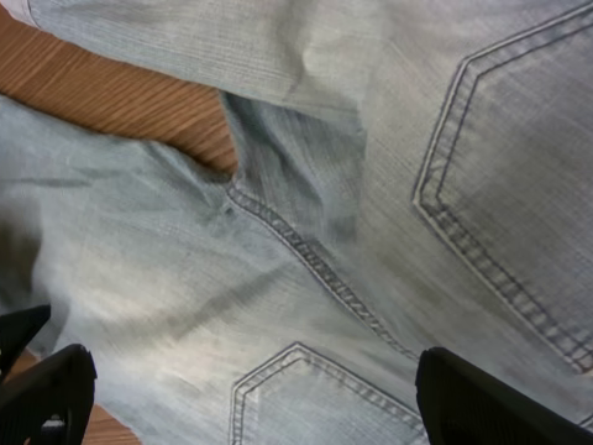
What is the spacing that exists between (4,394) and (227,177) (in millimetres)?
204

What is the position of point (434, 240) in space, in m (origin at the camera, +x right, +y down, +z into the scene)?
(0.069, 0.009, 0.211)

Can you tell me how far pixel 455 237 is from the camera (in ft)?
0.688

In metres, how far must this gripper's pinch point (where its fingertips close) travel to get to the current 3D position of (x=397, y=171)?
0.156

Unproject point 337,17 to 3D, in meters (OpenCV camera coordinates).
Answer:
(0.022, -0.111, 0.219)

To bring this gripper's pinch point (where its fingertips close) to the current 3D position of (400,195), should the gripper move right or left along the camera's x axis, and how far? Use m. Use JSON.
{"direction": "right", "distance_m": 0.066}

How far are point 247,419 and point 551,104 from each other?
267 mm

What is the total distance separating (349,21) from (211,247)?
0.529ft

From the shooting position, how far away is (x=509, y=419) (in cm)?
6.6

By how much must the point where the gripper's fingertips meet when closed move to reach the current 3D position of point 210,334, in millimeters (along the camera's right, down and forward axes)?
(-52, 47, 192)

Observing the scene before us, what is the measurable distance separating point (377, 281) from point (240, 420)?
155 millimetres

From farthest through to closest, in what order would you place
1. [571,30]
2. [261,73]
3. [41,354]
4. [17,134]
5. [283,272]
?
[41,354] → [17,134] → [283,272] → [261,73] → [571,30]

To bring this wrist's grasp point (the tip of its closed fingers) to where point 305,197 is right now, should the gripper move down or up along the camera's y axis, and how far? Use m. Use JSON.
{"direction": "up", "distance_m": 0.050}

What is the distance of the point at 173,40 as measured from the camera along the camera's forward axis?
0.239m

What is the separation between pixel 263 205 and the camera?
254 millimetres

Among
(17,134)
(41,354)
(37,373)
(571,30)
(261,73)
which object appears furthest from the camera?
(41,354)

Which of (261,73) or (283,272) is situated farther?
(283,272)

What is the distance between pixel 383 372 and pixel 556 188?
0.137m

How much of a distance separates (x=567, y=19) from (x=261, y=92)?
148 mm

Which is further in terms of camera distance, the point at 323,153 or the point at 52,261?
the point at 52,261

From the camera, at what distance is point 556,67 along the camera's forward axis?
19.5 cm

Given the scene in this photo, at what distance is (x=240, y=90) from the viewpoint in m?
0.238

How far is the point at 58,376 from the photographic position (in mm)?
75

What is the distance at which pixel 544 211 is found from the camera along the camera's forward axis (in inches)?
8.16

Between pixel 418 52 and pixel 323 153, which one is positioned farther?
pixel 323 153

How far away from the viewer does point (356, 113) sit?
0.738ft

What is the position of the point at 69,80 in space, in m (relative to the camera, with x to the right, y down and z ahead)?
(-0.171, -0.107, 0.285)
